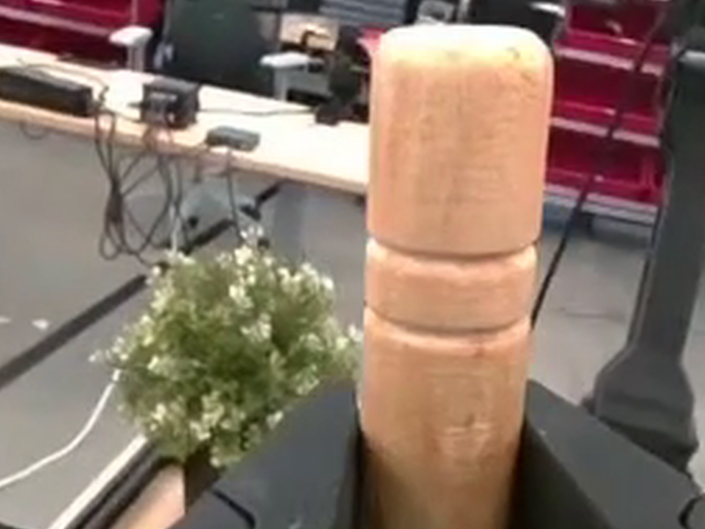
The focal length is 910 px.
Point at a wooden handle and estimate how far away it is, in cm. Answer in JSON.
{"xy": [463, 76], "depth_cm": 7.7}
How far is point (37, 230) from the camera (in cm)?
356.2
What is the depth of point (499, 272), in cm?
8.2
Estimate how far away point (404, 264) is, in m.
0.08
